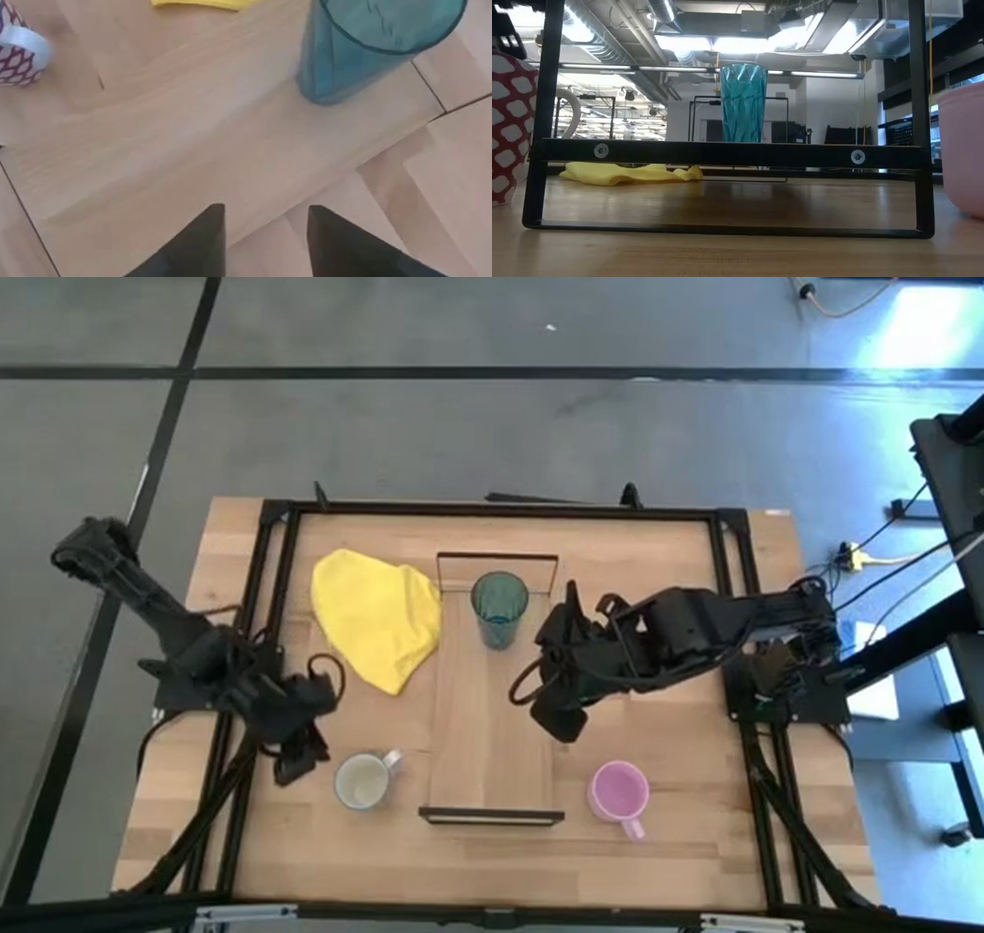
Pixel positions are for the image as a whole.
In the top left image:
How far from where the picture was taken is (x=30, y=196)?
0.34 m

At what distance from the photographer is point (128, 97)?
0.37 m

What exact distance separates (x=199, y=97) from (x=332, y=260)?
29.6 centimetres

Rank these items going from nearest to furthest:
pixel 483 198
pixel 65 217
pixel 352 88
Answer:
1. pixel 352 88
2. pixel 65 217
3. pixel 483 198

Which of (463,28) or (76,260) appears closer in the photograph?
(76,260)

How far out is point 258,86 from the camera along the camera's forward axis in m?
0.37

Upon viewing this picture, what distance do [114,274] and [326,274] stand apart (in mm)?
291

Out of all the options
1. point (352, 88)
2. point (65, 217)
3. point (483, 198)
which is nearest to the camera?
point (352, 88)

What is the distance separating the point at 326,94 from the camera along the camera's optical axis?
0.33 metres

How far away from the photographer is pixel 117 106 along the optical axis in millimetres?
363

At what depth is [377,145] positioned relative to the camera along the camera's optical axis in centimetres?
36.4

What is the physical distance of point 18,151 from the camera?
0.35m

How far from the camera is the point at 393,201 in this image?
39.5 centimetres

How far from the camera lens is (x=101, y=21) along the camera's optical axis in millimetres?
428

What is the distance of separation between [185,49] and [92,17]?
13.5cm

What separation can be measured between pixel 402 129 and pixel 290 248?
0.545 ft

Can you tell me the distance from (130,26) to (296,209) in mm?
278

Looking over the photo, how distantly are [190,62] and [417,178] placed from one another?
27.1 centimetres

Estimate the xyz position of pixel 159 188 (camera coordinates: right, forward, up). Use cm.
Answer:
(-8.2, 34.8, -4.8)

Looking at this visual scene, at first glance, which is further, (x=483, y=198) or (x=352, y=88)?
(x=483, y=198)

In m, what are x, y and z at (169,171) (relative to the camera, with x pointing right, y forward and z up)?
(-0.074, 0.351, -0.032)

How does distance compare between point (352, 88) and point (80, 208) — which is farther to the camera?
point (80, 208)

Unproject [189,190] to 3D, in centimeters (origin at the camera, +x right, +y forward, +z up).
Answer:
(-5.4, 34.8, -5.0)
